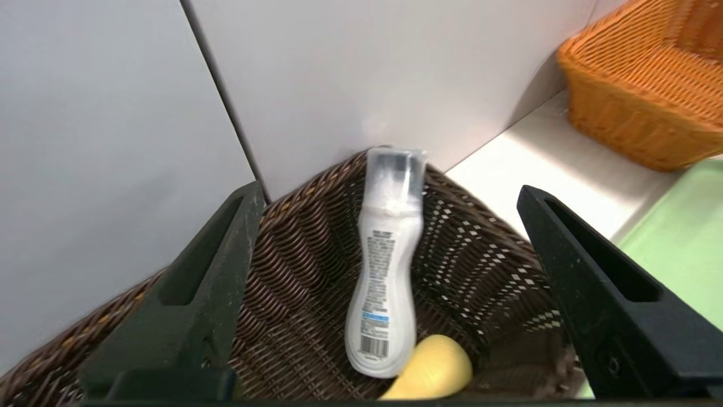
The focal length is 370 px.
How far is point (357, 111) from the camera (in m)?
0.265
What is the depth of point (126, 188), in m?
0.193
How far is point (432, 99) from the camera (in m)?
0.312
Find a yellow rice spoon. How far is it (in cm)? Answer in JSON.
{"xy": [437, 367], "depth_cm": 26.4}
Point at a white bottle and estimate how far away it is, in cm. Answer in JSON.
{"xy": [384, 282], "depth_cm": 24.6}
